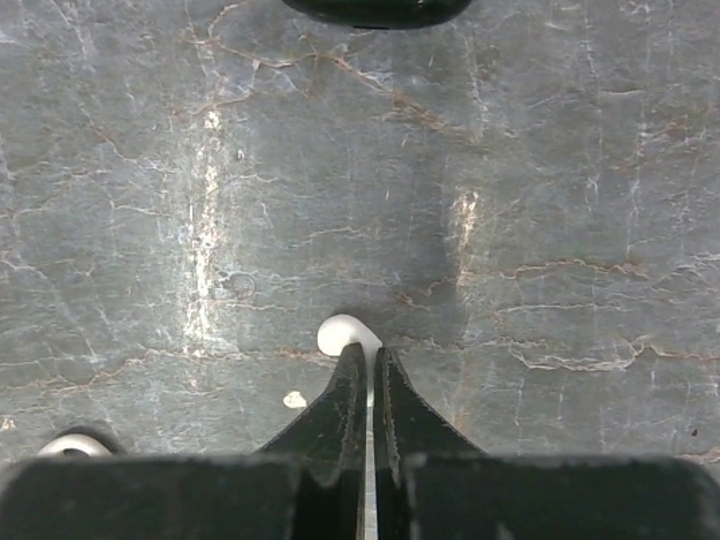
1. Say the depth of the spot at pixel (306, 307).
16.2 centimeters
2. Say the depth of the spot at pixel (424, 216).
15.4 centimeters
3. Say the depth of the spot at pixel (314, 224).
15.6 centimeters
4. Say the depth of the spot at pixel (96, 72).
15.0 centimeters
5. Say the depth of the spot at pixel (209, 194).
15.6 centimeters
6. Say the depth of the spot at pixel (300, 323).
16.4 centimeters
